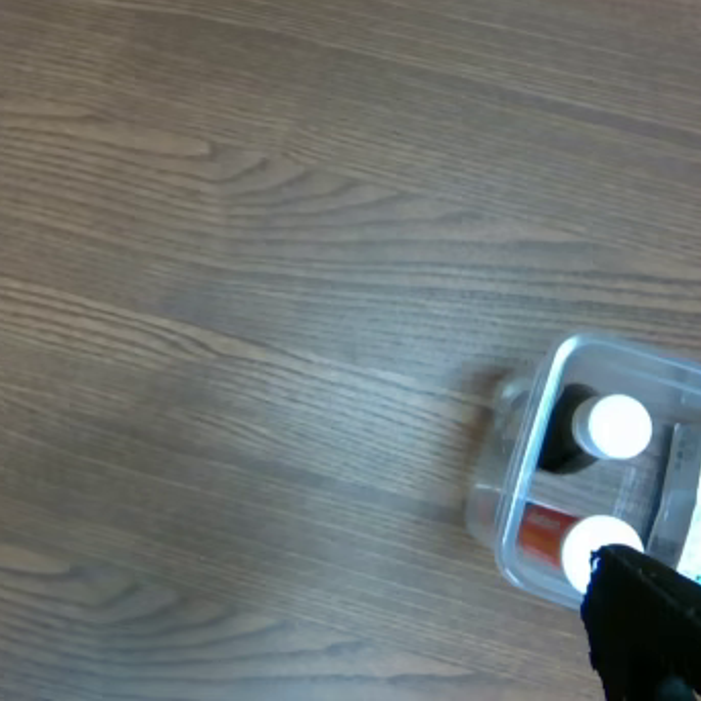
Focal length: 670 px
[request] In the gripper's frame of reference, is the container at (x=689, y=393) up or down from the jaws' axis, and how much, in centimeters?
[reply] Down: 12.0 centimeters
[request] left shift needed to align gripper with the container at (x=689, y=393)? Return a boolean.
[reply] False
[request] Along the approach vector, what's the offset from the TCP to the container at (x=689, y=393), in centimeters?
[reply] ~24.8 centimeters
